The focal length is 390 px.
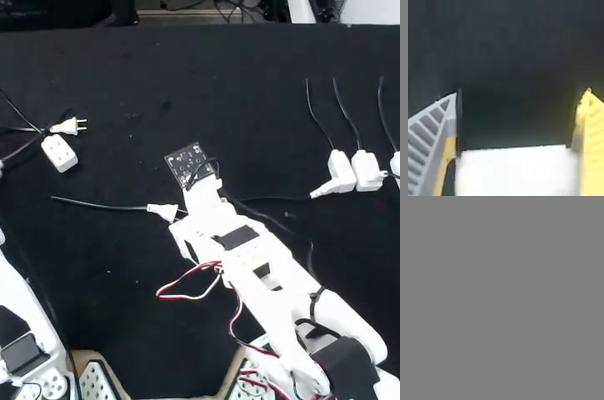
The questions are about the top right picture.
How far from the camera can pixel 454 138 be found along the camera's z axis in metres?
0.115

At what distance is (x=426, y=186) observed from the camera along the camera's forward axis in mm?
95

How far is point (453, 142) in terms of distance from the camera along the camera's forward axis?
11.4cm

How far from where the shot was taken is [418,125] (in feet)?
0.358
